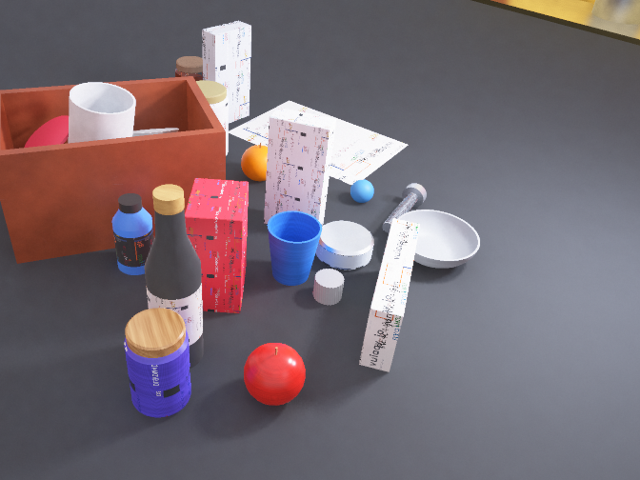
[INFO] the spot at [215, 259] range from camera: 72.8 cm
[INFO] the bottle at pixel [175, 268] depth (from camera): 61.0 cm
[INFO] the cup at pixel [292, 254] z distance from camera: 79.4 cm
